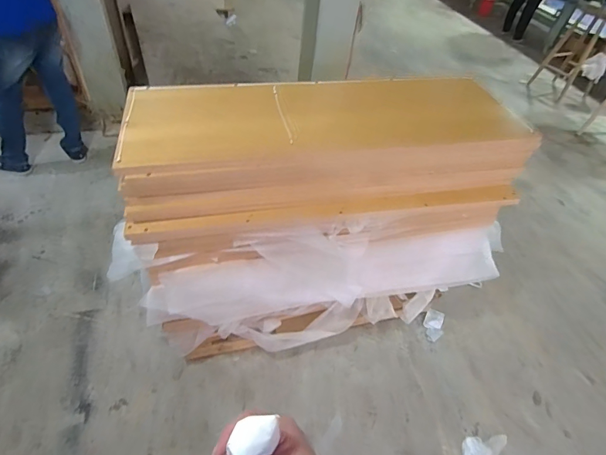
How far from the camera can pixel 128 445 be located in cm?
121.7

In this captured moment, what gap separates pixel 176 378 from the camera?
4.519ft

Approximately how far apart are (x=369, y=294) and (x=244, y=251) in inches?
20.35

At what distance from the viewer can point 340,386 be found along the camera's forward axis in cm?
140.2

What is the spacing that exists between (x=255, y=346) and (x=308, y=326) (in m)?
0.22

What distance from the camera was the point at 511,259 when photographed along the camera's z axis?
1962mm

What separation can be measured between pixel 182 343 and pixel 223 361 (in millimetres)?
199

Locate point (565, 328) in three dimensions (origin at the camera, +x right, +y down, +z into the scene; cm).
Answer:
(116.2, 44.5, 166.9)

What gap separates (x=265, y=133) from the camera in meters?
1.00

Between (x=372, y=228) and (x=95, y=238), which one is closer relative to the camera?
(x=372, y=228)

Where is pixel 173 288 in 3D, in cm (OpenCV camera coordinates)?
(-39.9, 18.6, 112.2)

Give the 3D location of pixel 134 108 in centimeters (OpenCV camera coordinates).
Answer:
(-47.7, -33.6, 100.7)

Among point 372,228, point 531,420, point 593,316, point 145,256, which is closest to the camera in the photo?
point 145,256

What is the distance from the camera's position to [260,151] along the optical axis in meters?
0.97

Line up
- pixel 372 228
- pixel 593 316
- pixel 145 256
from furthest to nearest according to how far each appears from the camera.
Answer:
pixel 593 316
pixel 372 228
pixel 145 256

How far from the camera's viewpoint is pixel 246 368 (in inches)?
58.08

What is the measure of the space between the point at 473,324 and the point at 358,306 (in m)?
0.59

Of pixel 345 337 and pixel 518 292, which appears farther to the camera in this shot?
pixel 518 292

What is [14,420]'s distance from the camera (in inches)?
47.52

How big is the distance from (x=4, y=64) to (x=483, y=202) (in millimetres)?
2141

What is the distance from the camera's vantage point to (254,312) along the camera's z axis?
51.93 inches

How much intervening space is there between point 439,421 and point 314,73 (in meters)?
1.71
